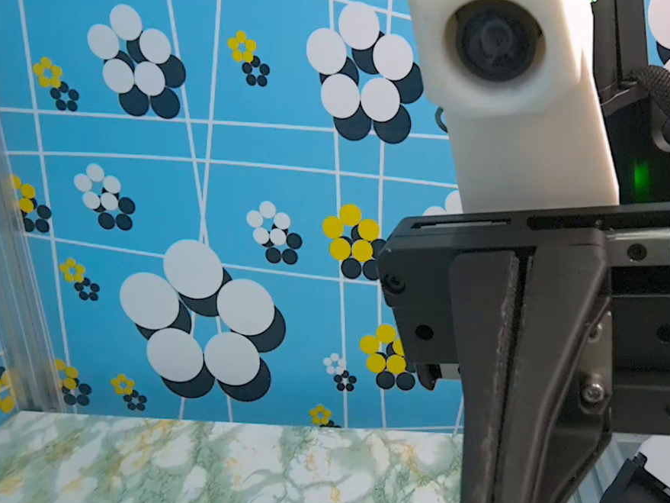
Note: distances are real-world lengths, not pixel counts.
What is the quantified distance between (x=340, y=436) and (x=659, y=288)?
60.7 centimetres

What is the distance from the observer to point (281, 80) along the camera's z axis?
66.1cm

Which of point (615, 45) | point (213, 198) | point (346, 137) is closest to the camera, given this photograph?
point (615, 45)

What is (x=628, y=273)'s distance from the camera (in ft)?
0.46

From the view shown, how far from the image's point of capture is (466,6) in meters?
0.11

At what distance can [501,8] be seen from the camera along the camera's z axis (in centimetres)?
10.4

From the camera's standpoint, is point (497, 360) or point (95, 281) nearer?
point (497, 360)

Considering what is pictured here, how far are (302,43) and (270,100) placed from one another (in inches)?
2.93

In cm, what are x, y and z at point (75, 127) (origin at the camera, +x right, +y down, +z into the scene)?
(-29.6, -13.7, 74.3)

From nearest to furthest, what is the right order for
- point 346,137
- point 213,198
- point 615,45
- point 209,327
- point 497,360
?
1. point 497,360
2. point 615,45
3. point 346,137
4. point 213,198
5. point 209,327

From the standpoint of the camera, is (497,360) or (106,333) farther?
(106,333)

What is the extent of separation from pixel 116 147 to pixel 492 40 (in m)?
0.70

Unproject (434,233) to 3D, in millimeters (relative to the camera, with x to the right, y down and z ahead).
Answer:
(33, -6, 159)

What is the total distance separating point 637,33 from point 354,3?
47.0 cm

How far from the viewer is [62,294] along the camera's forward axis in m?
0.82

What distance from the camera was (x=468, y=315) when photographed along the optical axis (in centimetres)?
13.1

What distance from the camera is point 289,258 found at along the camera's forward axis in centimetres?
72.6

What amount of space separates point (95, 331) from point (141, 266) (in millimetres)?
122

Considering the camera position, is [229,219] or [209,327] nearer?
[229,219]

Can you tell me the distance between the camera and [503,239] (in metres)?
0.14

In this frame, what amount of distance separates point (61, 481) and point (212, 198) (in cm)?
34.4

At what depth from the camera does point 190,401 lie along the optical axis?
82.9cm

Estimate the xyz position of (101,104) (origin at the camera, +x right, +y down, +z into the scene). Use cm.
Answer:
(-26.1, -16.2, 72.6)
